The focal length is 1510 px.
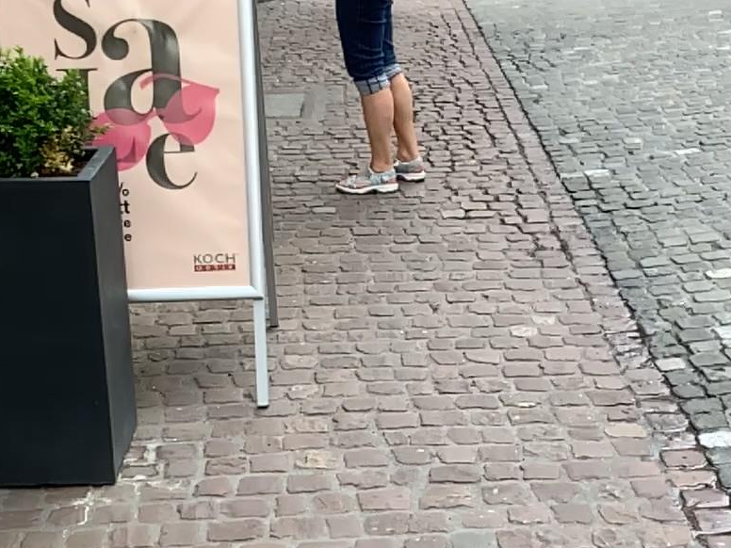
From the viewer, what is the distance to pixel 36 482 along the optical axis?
3355 millimetres

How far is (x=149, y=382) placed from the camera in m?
4.02

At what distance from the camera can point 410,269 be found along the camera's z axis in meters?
4.92

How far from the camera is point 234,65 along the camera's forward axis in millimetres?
3771

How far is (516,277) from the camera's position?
482 centimetres

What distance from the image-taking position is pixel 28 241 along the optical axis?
3222 mm

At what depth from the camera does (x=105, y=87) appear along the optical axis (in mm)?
3806
